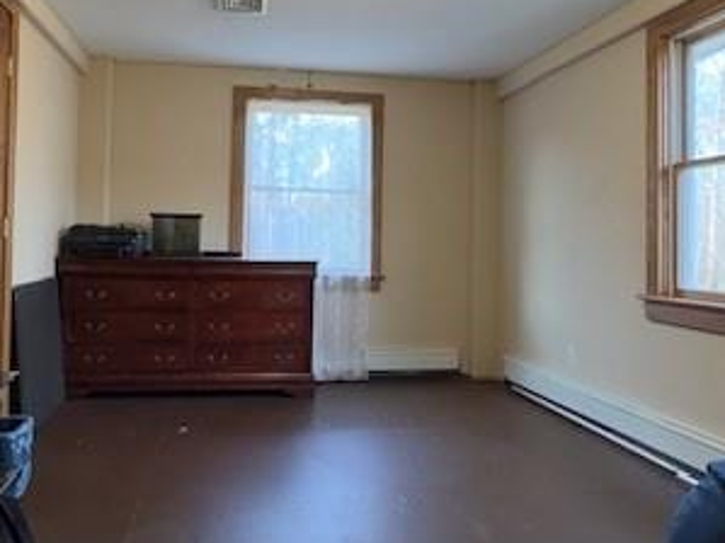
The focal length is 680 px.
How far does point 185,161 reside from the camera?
4966 millimetres

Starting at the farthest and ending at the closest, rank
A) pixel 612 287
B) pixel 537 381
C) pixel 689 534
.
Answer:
pixel 537 381 > pixel 612 287 > pixel 689 534

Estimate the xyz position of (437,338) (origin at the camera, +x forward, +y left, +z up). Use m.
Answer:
(5.45, -0.59, -0.52)

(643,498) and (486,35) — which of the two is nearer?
(643,498)

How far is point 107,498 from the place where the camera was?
9.00 ft

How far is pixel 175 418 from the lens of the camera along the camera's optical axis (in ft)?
13.1

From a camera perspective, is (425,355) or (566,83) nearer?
(566,83)

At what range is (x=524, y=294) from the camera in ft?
16.6

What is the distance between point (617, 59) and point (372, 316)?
2534 mm

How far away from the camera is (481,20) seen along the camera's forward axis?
3.88 metres

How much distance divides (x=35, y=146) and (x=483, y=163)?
3.30 m

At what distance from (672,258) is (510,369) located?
78.5 inches

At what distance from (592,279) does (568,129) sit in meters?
0.99

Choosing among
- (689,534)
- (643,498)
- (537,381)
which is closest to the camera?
(689,534)

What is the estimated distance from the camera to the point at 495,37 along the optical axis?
13.8ft

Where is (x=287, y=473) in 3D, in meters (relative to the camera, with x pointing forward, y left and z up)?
(3.10, 0.34, -0.91)

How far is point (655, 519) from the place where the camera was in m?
2.73

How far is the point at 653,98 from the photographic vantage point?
11.5ft

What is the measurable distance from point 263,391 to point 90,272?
139 cm

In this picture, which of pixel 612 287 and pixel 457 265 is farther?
pixel 457 265

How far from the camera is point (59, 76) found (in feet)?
13.8

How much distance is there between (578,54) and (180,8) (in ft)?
7.81

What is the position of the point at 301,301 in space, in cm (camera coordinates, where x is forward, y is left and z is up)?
(464, 42, -20)
